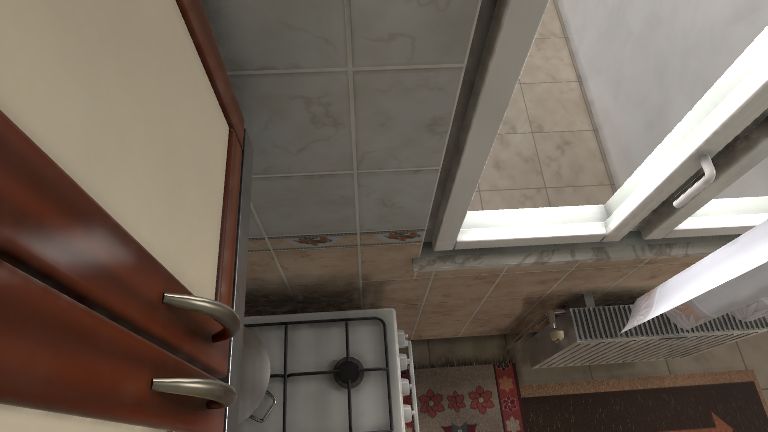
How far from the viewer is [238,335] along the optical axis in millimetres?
558

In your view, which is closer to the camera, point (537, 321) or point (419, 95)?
point (419, 95)

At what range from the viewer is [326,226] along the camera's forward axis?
41.16 inches

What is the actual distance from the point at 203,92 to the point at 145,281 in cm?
23.3

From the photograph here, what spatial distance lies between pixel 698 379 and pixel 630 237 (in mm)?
1185

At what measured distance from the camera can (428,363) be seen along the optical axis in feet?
6.74

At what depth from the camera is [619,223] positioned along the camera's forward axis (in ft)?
3.76

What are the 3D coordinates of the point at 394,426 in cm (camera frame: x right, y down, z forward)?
(2.5, 49.4, 116.7)

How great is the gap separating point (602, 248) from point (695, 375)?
4.000ft

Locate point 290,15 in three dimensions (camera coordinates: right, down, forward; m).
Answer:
(-0.104, -0.223, 0.553)

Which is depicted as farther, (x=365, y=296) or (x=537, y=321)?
(x=537, y=321)

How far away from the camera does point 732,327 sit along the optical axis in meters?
1.54

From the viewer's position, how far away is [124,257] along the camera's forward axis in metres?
0.30

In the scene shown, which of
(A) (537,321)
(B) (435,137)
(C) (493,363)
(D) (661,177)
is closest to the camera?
(B) (435,137)

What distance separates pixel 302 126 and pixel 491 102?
0.28 metres

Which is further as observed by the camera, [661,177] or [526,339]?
[526,339]

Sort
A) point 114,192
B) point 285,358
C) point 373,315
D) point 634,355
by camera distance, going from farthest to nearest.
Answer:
point 634,355 → point 373,315 → point 285,358 → point 114,192

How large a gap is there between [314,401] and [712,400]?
173.6cm

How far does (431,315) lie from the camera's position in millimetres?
1753

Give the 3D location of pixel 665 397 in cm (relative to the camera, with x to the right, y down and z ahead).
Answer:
(114.0, 73.5, 201.4)

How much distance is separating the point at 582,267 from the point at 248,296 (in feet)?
3.12

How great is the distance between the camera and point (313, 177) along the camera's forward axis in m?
0.86

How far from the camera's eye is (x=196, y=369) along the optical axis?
41.5 centimetres
